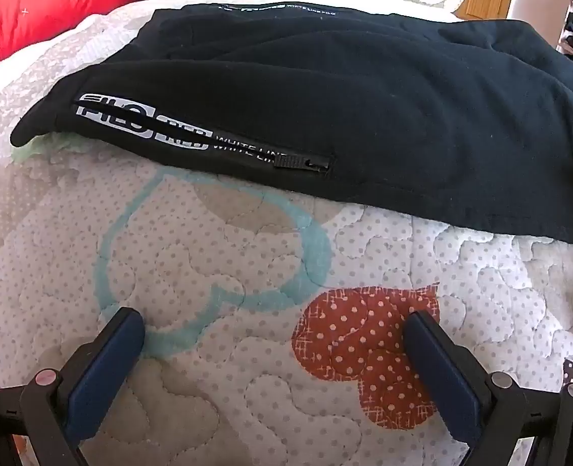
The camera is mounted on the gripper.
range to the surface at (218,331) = 99 millimetres
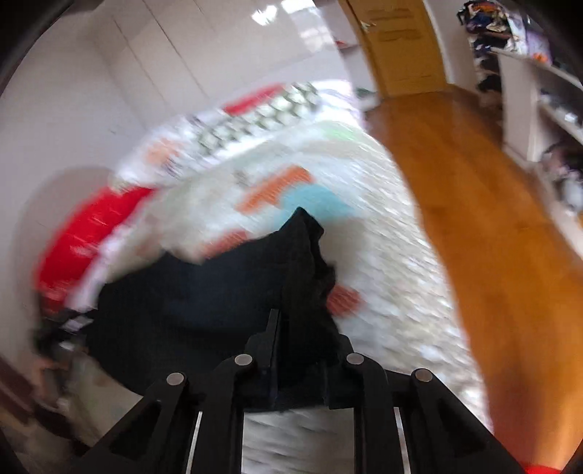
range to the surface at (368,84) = 1833 millimetres
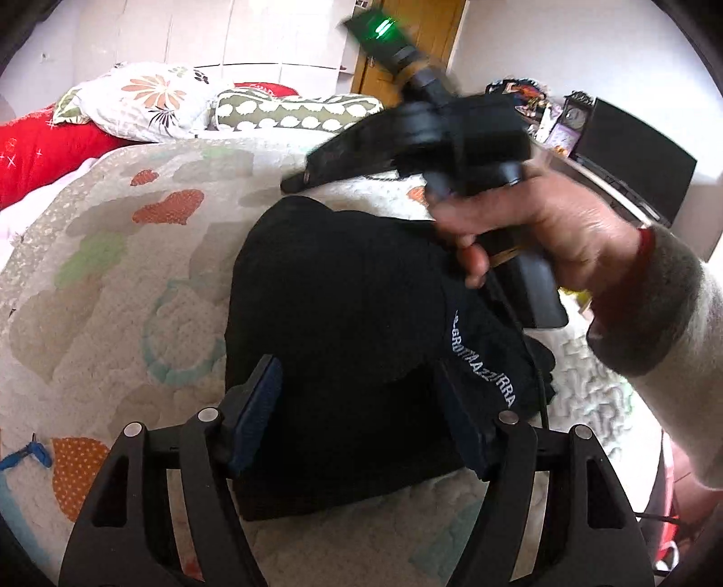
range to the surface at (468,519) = 101 millimetres
